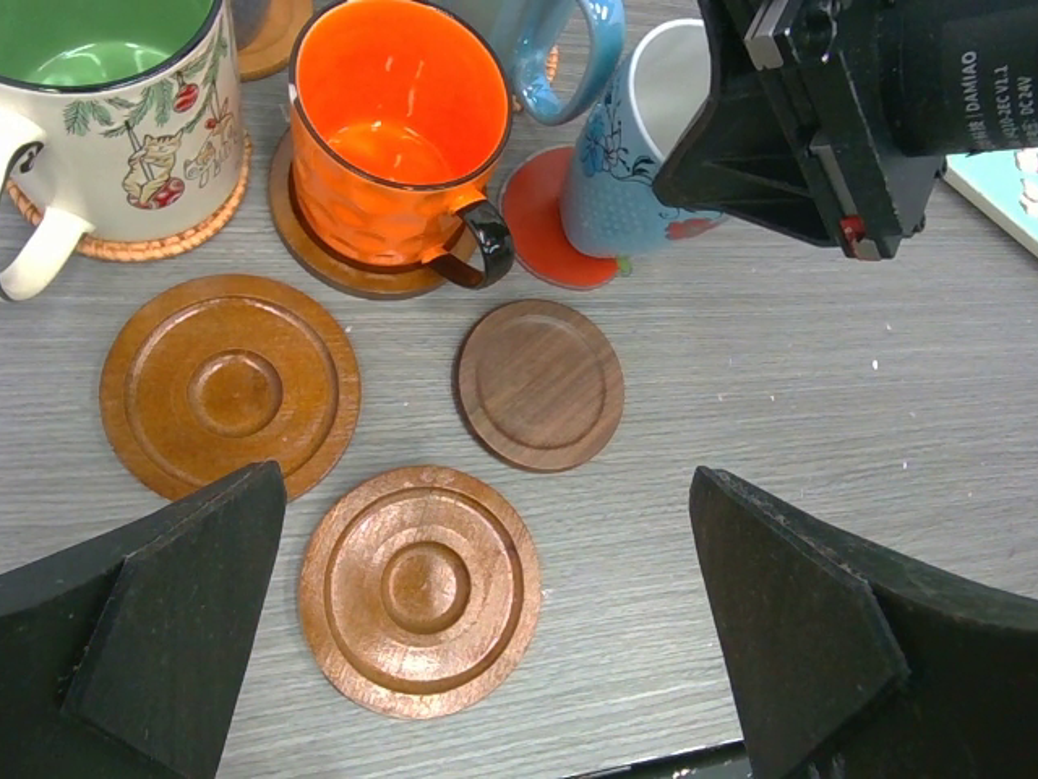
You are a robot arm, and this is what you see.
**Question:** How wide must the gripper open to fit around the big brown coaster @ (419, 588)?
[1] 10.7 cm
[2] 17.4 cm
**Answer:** 1

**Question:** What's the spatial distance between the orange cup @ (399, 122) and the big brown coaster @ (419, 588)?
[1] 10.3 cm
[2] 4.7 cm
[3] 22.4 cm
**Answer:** 3

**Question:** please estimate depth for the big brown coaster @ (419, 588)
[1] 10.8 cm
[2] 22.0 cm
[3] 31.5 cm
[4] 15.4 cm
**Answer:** 3

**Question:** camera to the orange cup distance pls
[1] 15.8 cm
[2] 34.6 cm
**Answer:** 2

